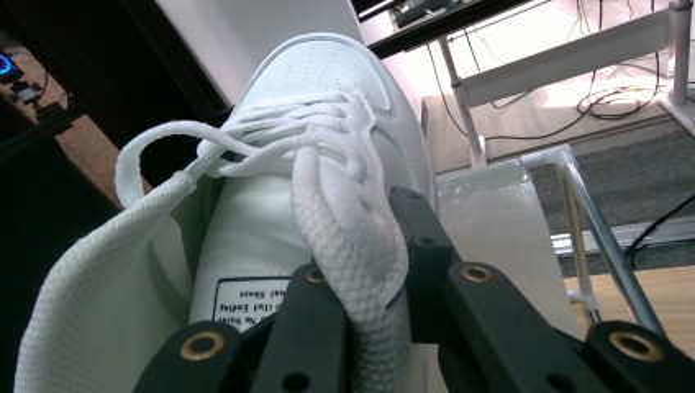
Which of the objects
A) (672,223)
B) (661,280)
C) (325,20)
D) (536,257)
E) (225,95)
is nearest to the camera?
(536,257)

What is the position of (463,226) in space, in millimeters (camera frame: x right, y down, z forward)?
(88, 23, 268)

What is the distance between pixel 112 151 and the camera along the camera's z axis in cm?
131.8

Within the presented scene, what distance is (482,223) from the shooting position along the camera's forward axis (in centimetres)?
26.2

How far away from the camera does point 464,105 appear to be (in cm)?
152.6

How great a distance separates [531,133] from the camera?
1647 millimetres

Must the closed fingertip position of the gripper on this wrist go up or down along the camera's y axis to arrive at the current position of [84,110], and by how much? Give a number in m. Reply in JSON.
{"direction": "up", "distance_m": 0.299}

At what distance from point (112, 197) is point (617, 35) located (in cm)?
197.0

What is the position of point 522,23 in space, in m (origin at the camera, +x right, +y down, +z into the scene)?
(0.755, -0.740, 1.520)

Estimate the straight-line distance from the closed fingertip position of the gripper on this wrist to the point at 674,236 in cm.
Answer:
126.2

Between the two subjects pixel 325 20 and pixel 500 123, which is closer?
pixel 325 20

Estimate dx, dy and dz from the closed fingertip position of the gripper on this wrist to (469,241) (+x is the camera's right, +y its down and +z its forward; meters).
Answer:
(0.080, 0.026, 0.143)

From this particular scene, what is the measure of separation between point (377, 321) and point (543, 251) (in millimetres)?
195

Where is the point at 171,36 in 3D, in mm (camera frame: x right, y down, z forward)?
(-714, -649, 1444)

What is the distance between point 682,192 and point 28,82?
80.85 inches

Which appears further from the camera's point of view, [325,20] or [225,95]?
[225,95]

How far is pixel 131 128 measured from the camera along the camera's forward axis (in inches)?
51.80

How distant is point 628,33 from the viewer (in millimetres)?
1269

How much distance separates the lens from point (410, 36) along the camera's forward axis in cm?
85.8

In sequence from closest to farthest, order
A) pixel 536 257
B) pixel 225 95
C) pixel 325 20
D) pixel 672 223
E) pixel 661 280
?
pixel 536 257 < pixel 661 280 < pixel 672 223 < pixel 325 20 < pixel 225 95

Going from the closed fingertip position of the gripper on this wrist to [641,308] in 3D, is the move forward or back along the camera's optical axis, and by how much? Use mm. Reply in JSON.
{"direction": "forward", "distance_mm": 62}

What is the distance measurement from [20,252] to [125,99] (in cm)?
59.4

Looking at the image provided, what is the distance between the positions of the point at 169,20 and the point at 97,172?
0.697 m

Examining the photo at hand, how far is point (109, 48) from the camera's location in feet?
3.991

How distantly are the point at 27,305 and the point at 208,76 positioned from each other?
1.125 metres

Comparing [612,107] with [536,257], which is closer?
[536,257]

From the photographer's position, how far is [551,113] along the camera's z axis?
169.0 cm
